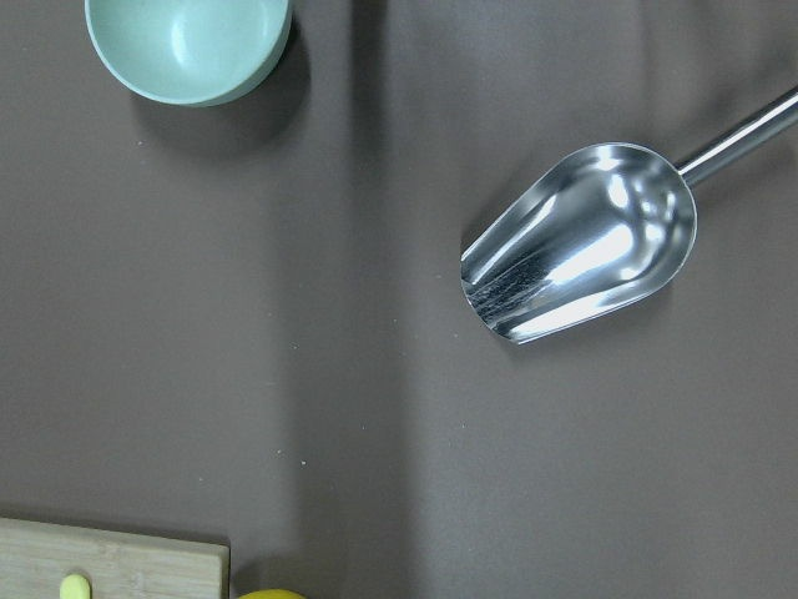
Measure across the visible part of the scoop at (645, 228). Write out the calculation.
Real span ≈ 9.0 cm
Opposite edges: (613, 143), (665, 282)
Apparent span = sqrt((665 - 613)^2 + (282 - 143)^2) = 148 px
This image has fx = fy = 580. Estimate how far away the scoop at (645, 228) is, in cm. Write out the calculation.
Distance from the camera = focal length * real span / apparent span = 580 * 9.0 / 148 = 35.3 cm
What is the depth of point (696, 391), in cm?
38.2
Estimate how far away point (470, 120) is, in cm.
39.4
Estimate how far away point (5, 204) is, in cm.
43.8
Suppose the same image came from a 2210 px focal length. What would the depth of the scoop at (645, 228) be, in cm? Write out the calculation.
Distance from the camera = focal length * real span / apparent span = 2210 * 9.0 / 148 = 134.4 cm
